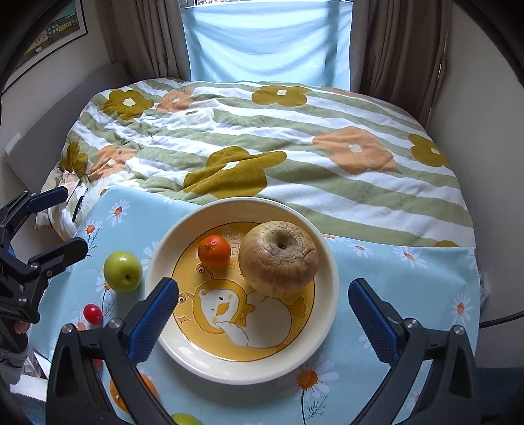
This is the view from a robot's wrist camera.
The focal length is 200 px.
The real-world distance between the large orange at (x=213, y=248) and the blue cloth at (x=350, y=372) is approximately 20.2 centimeters.
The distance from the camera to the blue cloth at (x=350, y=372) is 15.5 centimeters.
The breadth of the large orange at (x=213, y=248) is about 3.6 centimeters.
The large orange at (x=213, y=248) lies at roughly 20.4 centimeters from the camera.
